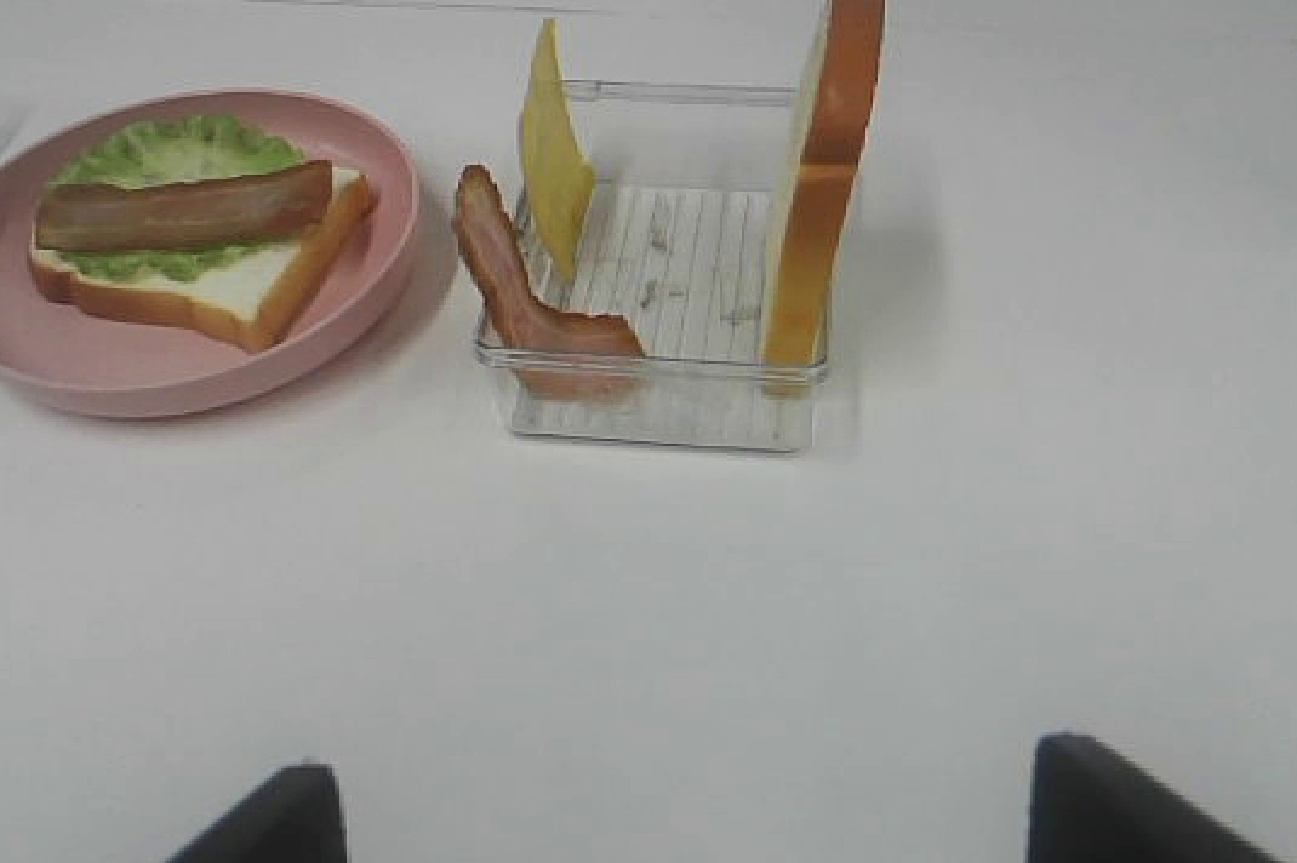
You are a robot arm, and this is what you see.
The sandwich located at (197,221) should sit in the middle of the final image. Trimming is not allowed, only adding canvas: which side, right or left?
1: right 2: left
Answer: 2
If the camera pans right, will the sandwich drift toward the middle of the frame?
1: yes 2: no
Answer: 2
